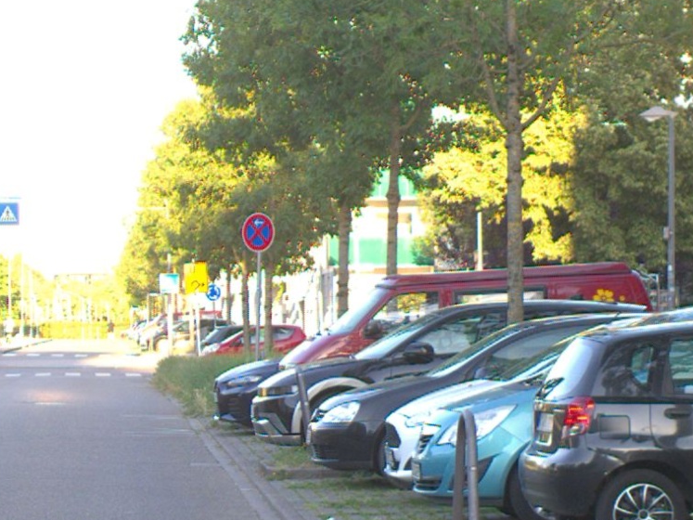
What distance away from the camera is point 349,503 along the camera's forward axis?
2672 centimetres

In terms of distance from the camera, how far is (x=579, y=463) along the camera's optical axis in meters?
20.6

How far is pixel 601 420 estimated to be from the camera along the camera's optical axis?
67.0ft

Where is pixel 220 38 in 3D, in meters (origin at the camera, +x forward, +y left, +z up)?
(50.99, 2.02, 3.53)

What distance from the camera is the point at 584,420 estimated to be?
67.3 ft

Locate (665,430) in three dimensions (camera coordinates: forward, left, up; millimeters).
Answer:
(20326, -2034, -1079)

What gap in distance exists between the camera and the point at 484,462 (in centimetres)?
2271

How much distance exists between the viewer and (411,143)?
43294mm

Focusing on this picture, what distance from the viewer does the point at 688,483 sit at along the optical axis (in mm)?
20336

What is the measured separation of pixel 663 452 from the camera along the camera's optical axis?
20.2 m

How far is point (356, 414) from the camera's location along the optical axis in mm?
28210
